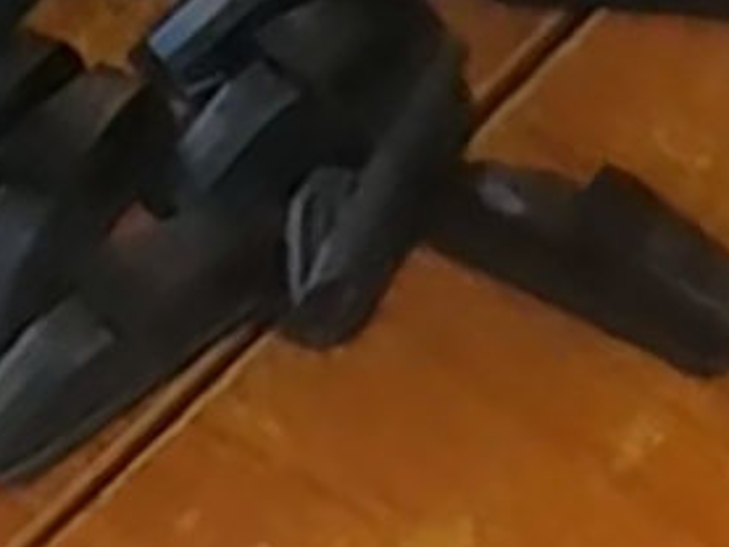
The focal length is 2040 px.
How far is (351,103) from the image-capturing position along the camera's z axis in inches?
16.42

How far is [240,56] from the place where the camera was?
426mm

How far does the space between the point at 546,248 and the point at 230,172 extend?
0.07 meters

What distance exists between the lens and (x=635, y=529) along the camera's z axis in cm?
37.8

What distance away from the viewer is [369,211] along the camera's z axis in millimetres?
393

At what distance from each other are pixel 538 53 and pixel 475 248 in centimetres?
7.0

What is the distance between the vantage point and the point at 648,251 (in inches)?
15.38

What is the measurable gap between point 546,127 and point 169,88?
8.0 centimetres

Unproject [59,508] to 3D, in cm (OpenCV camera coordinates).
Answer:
(-5.7, 4.4, 38.0)

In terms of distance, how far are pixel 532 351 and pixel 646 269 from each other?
0.094 ft

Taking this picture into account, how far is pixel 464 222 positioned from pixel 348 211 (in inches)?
0.89

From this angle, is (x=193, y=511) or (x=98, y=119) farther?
(x=98, y=119)

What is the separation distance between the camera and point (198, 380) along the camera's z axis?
15.57 inches

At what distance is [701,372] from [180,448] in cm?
10.2

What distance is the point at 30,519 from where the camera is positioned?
1.240 ft

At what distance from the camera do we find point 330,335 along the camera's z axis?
399 millimetres

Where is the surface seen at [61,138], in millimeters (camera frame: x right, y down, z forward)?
(-60, -27, 409)

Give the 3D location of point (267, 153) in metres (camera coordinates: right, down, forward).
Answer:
(-0.019, -0.024, 0.411)

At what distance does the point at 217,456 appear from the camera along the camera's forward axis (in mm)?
385
